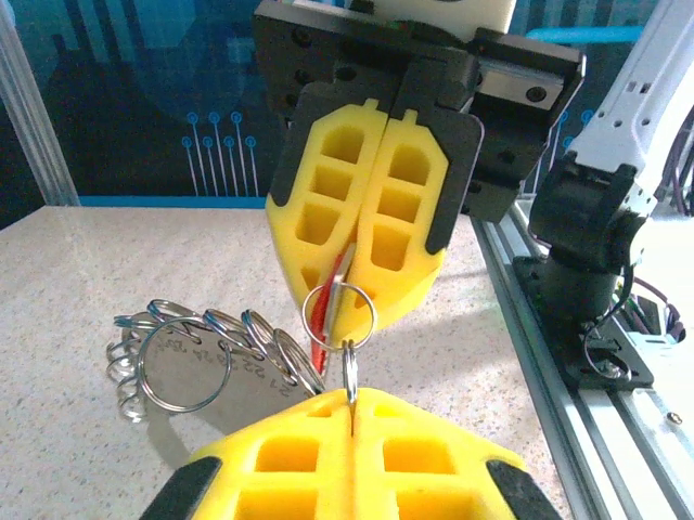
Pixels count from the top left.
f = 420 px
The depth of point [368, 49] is 12.4 centimetres.
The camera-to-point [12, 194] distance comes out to 67.3 centimetres.
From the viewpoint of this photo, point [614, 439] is 30.0 centimetres away.
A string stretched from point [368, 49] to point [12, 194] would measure 77.5 centimetres.
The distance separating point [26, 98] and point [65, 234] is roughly 24.3 centimetres.
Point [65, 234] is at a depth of 61.6 centimetres.
